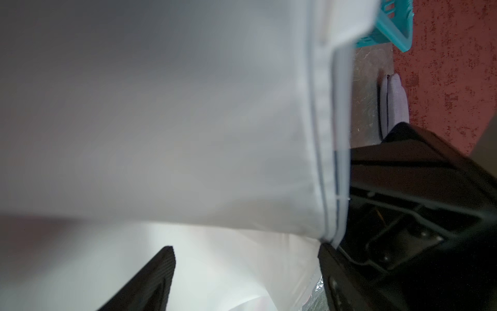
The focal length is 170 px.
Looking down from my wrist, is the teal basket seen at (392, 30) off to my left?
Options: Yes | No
No

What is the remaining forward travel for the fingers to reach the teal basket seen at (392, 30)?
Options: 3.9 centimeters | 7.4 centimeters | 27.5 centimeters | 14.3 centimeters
14.3 centimeters

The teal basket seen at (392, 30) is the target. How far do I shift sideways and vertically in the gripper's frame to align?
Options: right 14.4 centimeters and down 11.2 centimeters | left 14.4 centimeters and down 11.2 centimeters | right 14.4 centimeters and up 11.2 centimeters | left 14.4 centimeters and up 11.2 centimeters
right 14.4 centimeters and up 11.2 centimeters

